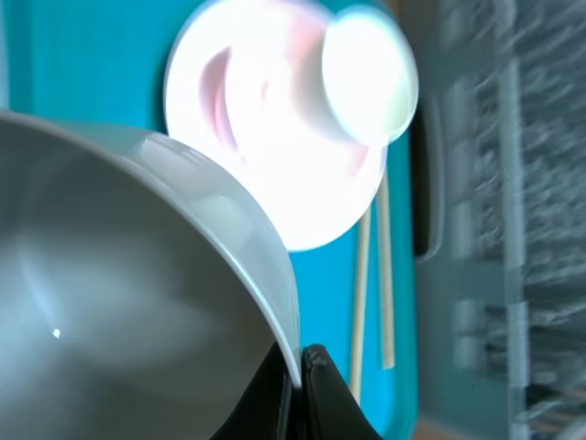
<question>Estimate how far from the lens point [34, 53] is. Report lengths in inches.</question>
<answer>The depth is 8.8 in.</answer>
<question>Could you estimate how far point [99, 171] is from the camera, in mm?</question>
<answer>115 mm from the camera.</answer>
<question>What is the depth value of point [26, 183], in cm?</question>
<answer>It's roughly 11.2 cm from the lens.</answer>
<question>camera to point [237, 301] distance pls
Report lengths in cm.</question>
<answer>Approximately 13.4 cm.</answer>
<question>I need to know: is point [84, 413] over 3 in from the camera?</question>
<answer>yes</answer>
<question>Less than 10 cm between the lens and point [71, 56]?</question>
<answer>no</answer>
